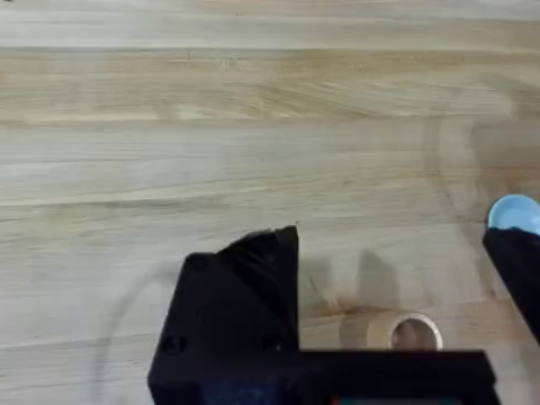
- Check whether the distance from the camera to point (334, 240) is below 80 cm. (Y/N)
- Y
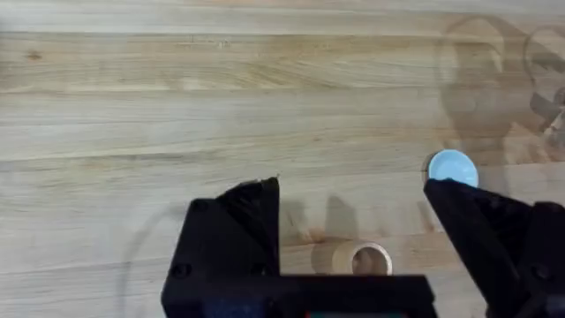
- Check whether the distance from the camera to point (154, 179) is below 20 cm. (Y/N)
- N
